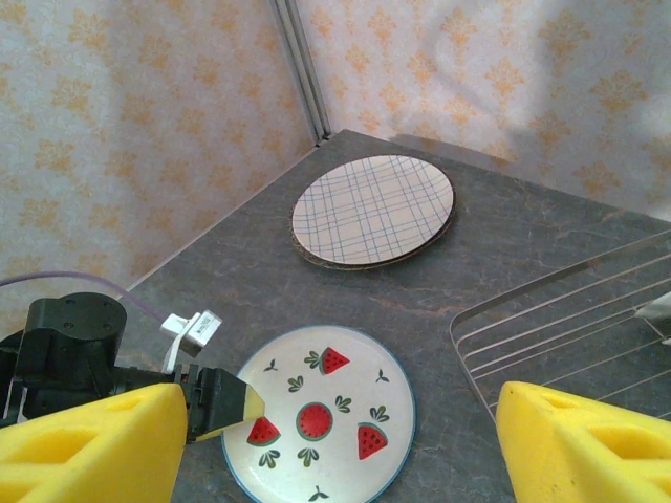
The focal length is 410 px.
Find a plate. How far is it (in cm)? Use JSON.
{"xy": [373, 210], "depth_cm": 64.4}
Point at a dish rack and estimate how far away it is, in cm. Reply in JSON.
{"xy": [564, 332], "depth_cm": 45.8}
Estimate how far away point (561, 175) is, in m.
0.599
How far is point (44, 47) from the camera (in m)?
0.553
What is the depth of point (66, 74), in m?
0.581
